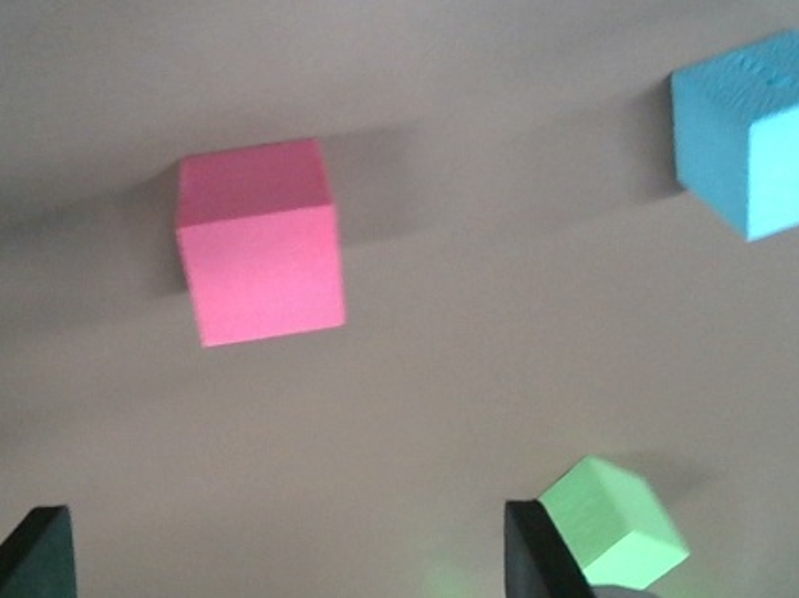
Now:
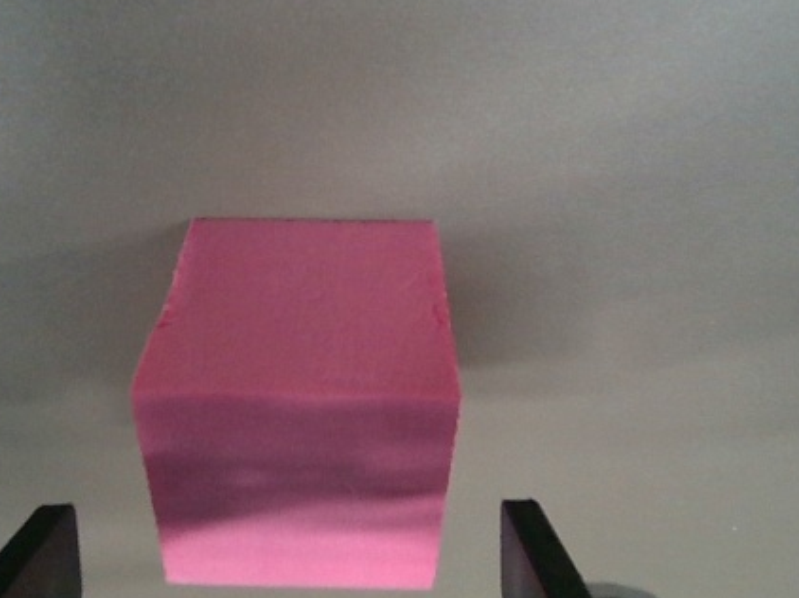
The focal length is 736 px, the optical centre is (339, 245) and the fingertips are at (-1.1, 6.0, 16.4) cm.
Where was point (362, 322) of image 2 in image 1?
[284, 183]
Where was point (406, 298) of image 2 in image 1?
[304, 171]
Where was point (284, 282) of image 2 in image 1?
[241, 175]
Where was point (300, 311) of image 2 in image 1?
[252, 185]
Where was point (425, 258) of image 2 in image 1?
[312, 154]
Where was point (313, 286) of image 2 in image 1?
[256, 174]
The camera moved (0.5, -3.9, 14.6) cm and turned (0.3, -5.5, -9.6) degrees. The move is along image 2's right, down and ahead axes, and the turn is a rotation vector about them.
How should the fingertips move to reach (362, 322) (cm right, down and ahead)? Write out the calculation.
Same point in image 1: (284, 183)
Lens distortion: small
Corrected for the turn = (284, 183) rotated by (-0.3, 5.5, 9.6) degrees = (365, 185)
Shift in y = 185 - 322 = -137 px
Pixels from centre = 185 - 245 = -60 px
Depth = (focal length · move down - pixels from centre · move ahead) / shift = (736 · (-3.9) - (-60) · 14.6) / (-137) = (-2870.4 - (-876)) / (-137) = -1994.4 / (-137) = 14.6 cm
Right of the camera = (x - centre x) · depth / focal length = (362 - 339) · 14.6 / 736 = 0.5 cm
Down from the camera = (y - centre y) · depth / focal length = (322 - 245) · 14.6 / 736 = 1.5 cm
From the fingertips = (right, down, depth) - fingertips = (0.5, 1.5, 14.6) - (-1.1, 6.0, 16.4) = (1.6, -4.5, -1.8) cm
Would the fingertips close on that exact spot? no
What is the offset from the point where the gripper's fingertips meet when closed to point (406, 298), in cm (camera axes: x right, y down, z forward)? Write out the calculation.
Same point in image 1: (304, 171)
Lens distortion: small
Corrected for the turn = (304, 171) rotated by (-0.3, 5.5, 9.6) degrees = (387, 176)
Shift in y = 176 - 298 = -122 px
Pixels from centre = 176 - 245 = -69 px
Depth = (focal length · move down - pixels from centre · move ahead) / shift = (736 · (-3.9) - (-69) · 14.6) / (-122) = (-2870.4 - (-1007.4)) / (-122) = -1863 / (-122) = 15.3 cm
Right of the camera = (x - centre x) · depth / focal length = (406 - 339) · 15.3 / 736 = 1.4 cm
Down from the camera = (y - centre y) · depth / focal length = (298 - 245) · 15.3 / 736 = 1.1 cm
From the fingertips = (right, down, depth) - fingertips = (1.4, 1.1, 15.3) - (-1.1, 6.0, 16.4) = (2.5, -4.9, -1.1) cm
Would the fingertips close on that exact spot? no
